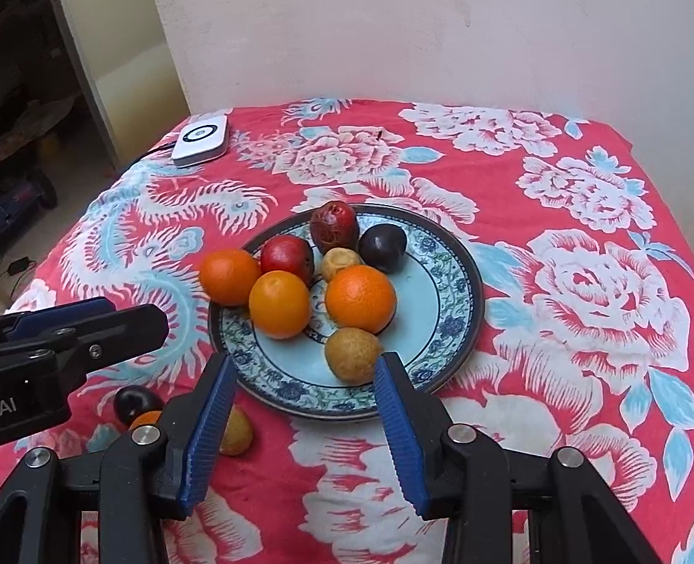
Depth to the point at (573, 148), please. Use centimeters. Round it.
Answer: 32 cm
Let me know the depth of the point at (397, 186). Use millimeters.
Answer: 288 mm
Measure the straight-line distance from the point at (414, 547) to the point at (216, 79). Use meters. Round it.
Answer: 0.51 m
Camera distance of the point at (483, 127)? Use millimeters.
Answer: 354 mm
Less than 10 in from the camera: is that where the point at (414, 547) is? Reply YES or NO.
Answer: YES
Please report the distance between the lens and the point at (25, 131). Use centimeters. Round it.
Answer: 176 cm
